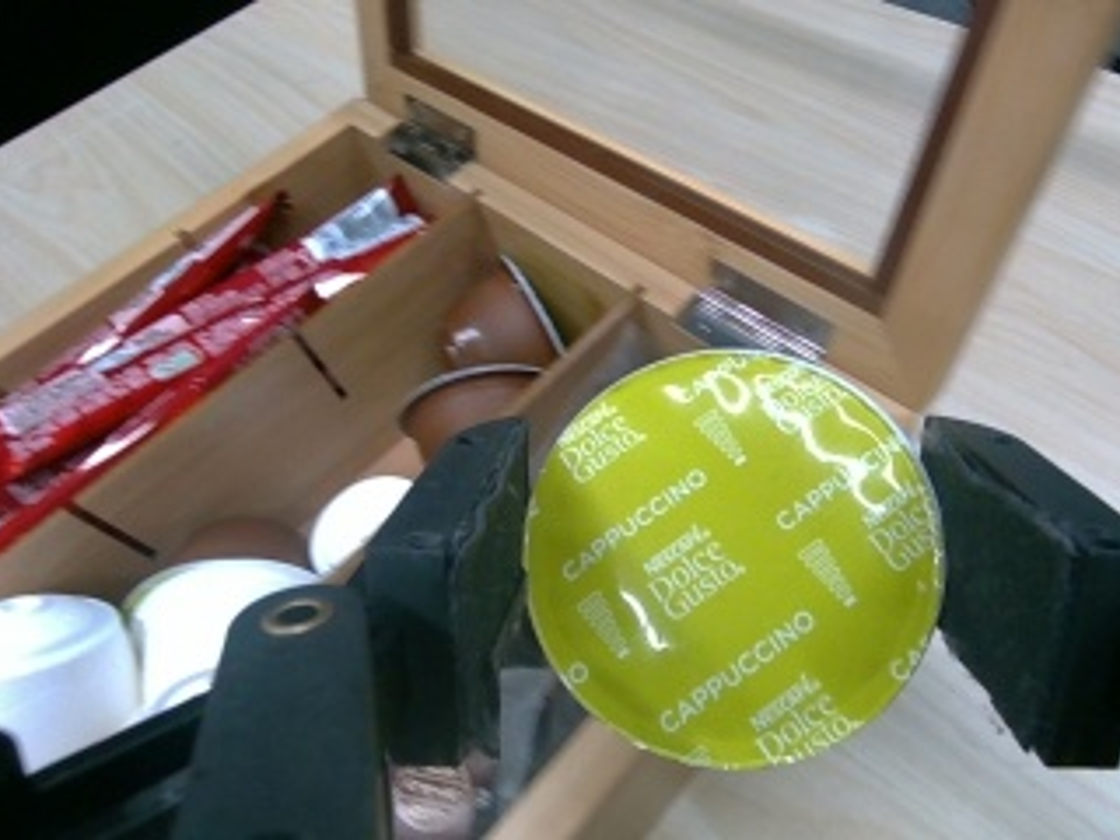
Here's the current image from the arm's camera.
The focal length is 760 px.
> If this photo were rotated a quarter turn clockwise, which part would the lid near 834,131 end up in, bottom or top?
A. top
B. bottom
B. bottom
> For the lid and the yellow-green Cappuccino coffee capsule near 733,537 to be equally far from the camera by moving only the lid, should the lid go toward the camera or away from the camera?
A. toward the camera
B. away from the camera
A. toward the camera
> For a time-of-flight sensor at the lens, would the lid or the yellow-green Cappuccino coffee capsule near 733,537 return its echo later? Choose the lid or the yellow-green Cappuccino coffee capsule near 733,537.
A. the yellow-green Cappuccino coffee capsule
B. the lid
B. the lid
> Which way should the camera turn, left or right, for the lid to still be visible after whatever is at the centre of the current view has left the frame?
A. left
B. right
B. right
